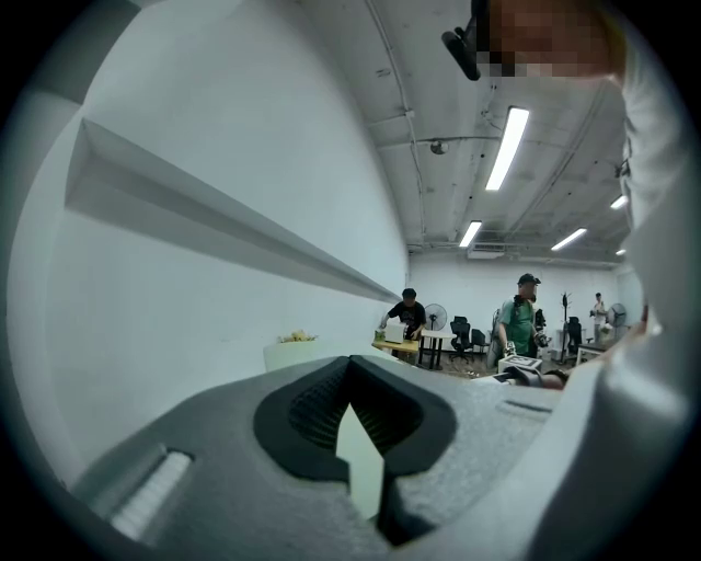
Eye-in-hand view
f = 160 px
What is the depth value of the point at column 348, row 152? Around 1052mm
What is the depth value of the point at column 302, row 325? Around 933mm
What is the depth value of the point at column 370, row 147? Around 1549mm
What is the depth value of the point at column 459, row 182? Around 2360mm
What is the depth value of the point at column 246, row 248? Around 600mm
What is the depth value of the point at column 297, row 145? Around 588mm
